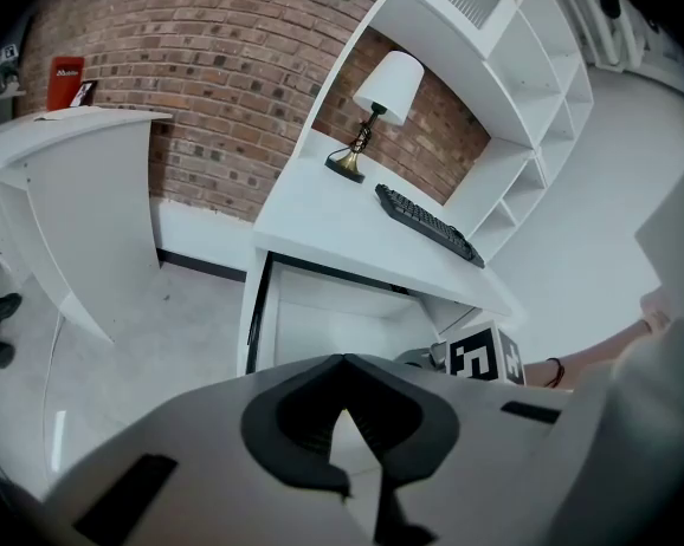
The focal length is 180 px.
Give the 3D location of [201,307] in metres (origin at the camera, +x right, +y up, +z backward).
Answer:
(-0.706, -0.180, -0.759)

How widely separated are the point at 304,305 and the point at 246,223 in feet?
2.10

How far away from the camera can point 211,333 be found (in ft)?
2.34

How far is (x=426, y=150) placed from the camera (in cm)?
66.1

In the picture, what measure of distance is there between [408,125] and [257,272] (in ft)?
2.68

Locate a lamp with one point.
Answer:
(379, 97)

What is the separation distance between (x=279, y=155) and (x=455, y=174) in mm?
838

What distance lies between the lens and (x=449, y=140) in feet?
2.06

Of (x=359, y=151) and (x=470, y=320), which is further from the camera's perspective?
(x=359, y=151)

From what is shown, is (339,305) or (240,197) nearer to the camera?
(339,305)

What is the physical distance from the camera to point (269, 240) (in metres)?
0.13

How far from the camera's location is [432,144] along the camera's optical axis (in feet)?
2.11

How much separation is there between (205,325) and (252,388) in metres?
0.92

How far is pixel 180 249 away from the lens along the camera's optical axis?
0.76 m

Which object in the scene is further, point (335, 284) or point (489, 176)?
point (489, 176)

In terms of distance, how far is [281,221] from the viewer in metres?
0.15

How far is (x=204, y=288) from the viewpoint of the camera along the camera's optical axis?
826mm

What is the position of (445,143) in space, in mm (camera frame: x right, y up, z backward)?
(476, 592, -641)
